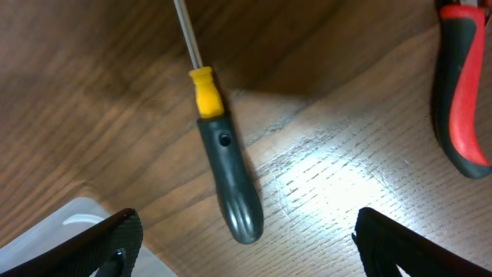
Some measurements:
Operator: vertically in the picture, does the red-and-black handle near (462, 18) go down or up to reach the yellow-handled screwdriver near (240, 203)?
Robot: down
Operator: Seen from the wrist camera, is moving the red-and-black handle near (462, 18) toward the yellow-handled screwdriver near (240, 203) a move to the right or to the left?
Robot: left
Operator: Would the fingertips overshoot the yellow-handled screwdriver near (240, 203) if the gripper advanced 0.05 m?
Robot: yes
